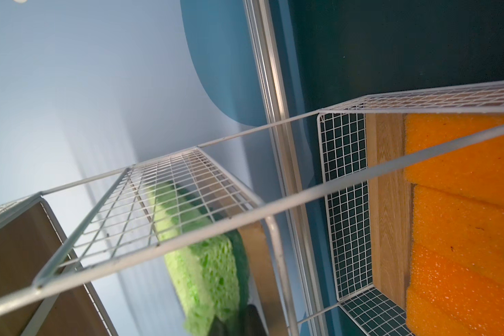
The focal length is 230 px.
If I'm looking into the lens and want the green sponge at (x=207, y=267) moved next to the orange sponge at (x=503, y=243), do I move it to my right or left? left
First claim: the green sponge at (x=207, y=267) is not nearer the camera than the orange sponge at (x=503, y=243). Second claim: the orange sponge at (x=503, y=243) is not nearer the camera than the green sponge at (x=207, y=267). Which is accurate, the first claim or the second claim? the second claim
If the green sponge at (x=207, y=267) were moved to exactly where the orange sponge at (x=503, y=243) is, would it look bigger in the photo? no
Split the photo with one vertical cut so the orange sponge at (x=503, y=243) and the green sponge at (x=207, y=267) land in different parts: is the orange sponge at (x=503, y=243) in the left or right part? right
